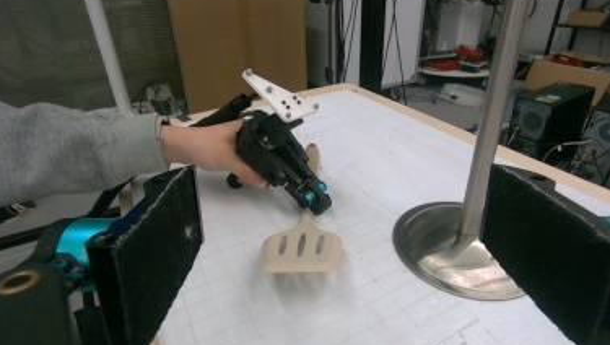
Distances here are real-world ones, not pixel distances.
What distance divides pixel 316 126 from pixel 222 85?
1698mm

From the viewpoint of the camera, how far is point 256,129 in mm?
406

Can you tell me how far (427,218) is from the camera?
40.0 centimetres

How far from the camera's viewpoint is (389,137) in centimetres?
60.6

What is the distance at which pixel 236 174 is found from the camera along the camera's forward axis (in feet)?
1.402

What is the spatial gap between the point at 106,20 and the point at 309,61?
1.425m

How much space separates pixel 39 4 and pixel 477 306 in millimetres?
2812

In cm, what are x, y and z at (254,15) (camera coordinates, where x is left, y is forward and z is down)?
(30.0, 209.4, -93.6)

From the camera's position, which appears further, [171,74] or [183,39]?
[171,74]

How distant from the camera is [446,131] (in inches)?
24.28

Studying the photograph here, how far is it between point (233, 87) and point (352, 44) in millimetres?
786

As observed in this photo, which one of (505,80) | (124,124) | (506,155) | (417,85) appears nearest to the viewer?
(505,80)

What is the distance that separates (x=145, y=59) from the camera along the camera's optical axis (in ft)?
8.223

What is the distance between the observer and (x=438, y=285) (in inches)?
12.60

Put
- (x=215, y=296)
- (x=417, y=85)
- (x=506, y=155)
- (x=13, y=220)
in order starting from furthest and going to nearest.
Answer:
1. (x=417, y=85)
2. (x=13, y=220)
3. (x=506, y=155)
4. (x=215, y=296)

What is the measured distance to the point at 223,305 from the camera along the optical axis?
1.042ft

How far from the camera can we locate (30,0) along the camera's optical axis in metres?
2.123

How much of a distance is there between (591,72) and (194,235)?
2.948 m

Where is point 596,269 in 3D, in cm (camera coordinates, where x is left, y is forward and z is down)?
(-5.3, 6.4, 1.8)

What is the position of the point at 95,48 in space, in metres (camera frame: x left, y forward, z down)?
(1.409, 2.345, -0.836)

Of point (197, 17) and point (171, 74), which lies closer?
point (197, 17)

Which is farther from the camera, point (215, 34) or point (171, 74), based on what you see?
point (171, 74)

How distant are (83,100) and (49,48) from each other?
37.9 cm
